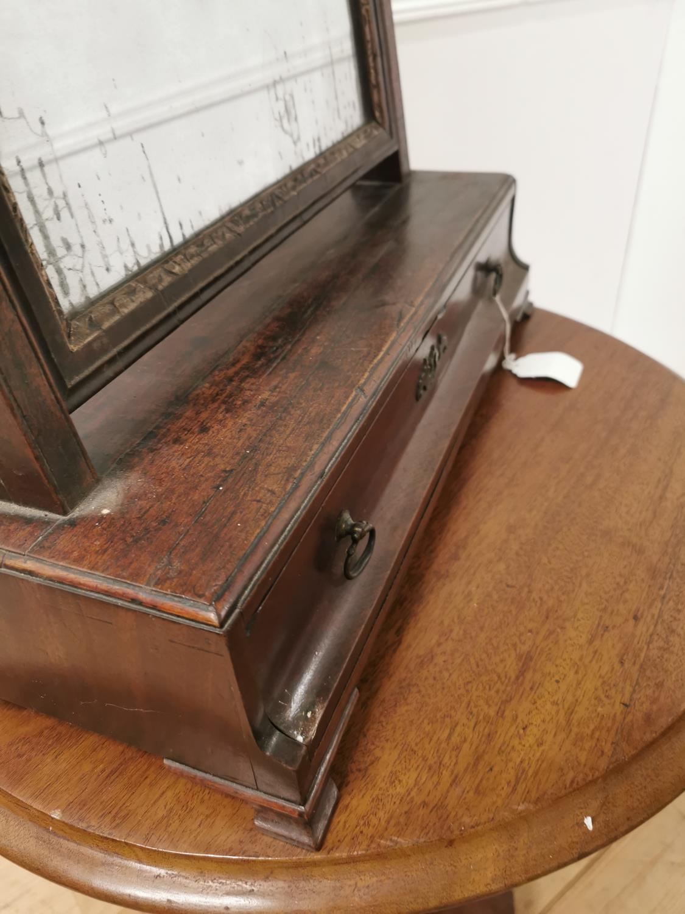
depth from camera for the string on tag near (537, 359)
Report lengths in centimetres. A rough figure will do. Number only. 71
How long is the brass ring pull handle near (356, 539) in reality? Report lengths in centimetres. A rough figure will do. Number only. 3
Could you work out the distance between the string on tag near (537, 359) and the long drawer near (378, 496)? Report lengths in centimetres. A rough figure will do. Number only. 25
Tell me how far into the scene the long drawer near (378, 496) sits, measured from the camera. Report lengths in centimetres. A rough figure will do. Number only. 52
